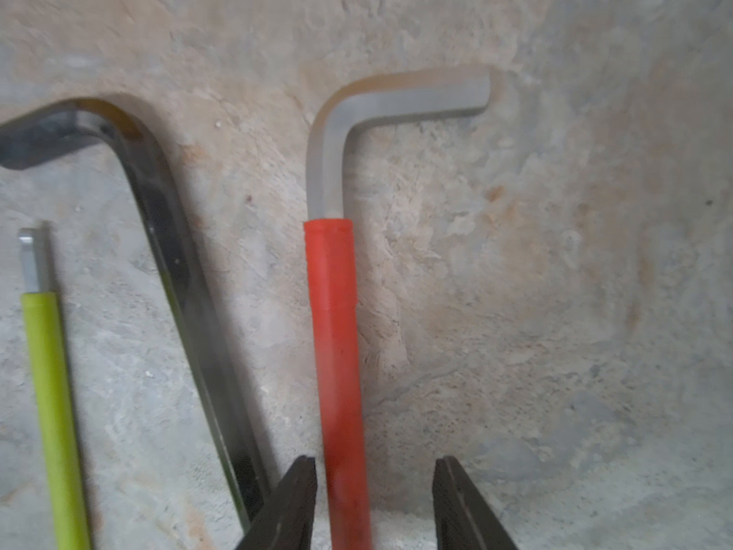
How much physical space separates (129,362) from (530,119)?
0.487 ft

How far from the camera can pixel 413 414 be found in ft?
0.335

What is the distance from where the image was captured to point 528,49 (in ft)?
0.301

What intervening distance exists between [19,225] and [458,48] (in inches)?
5.92

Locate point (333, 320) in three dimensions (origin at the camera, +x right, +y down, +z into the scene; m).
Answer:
(-0.009, 0.012, 0.089)

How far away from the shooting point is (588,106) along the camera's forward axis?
91 mm

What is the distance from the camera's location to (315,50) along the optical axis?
0.097 metres

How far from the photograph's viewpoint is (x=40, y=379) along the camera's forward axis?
0.345ft

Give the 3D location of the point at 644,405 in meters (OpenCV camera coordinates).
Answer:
(0.089, 0.039, 0.096)

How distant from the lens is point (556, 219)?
9.4 cm

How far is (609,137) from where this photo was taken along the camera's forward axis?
0.091 m

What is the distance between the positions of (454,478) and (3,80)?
17.6 cm

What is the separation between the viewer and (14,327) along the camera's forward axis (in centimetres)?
11.2

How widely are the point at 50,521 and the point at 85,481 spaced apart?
0.073 feet

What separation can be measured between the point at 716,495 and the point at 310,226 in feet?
0.496

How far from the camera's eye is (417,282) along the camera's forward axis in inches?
3.90

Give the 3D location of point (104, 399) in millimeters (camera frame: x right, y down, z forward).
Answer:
(-91, 40, 111)

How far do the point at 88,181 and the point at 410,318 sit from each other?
11.2 centimetres
